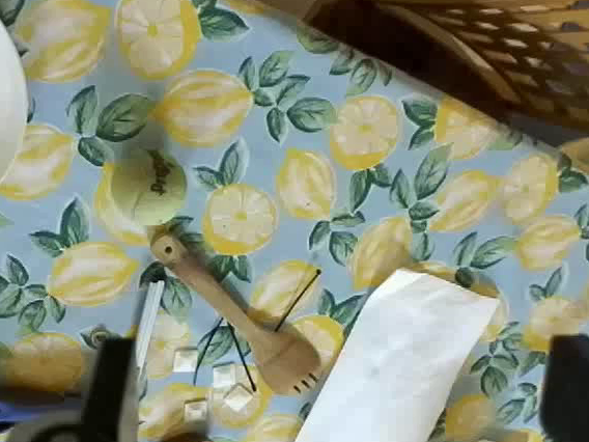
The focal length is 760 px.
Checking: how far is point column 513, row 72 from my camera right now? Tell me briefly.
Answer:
I'd estimate 924 millimeters.
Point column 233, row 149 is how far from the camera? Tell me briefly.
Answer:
Its depth is about 717 millimeters.
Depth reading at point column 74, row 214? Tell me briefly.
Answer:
Roughly 678 millimeters.
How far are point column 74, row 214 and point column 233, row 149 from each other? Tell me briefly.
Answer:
Straight line: 160 millimeters.
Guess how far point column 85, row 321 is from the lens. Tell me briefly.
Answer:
Close to 722 millimeters.
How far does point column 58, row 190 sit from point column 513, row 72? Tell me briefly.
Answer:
I get 546 millimeters.
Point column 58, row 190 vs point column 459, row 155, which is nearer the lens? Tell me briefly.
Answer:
Point column 58, row 190 is nearer.
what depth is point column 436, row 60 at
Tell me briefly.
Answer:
Approximately 1002 millimeters.
